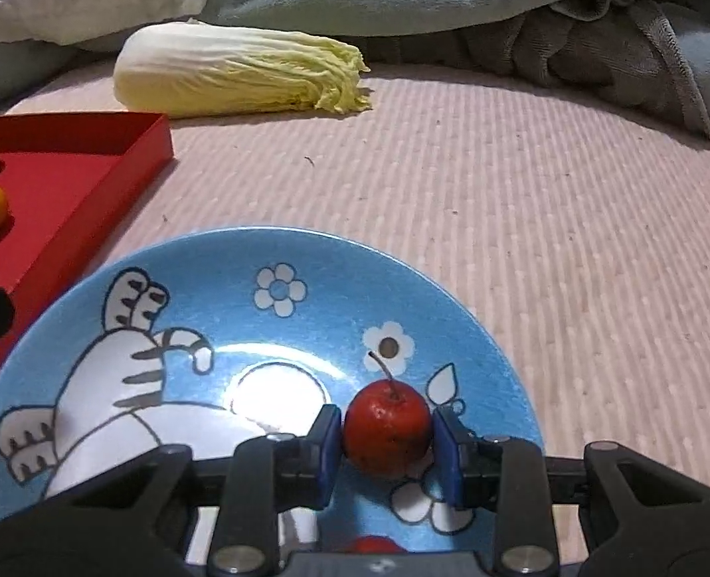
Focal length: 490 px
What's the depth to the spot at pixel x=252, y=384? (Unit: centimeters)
roughly 18.9 centimeters
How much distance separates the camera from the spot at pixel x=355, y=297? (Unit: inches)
roughly 7.8 inches
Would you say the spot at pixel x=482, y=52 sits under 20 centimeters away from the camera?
no
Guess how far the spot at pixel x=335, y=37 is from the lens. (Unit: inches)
roughly 16.3 inches
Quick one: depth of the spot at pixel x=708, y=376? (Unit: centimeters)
roughly 19.1 centimeters
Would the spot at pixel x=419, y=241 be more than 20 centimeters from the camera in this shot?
yes
